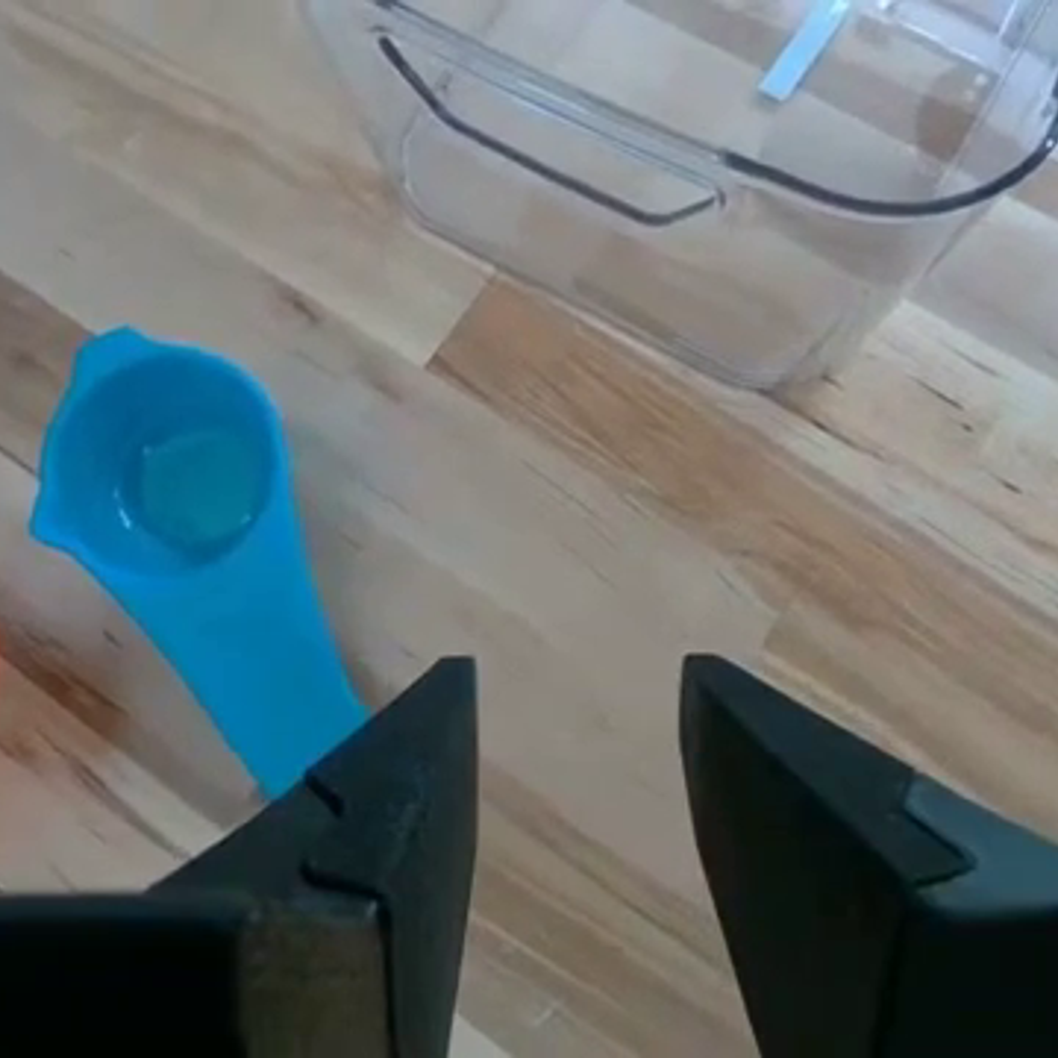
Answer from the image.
Prompt: If this image were projected onto a thin screen and watched from in front of the screen, would the handle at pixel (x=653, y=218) appear to the right or left of the light blue cup?
Response: right

Prompt: After a left-right flip of the image, is the handle to the left or right of the light blue cup?
Response: left

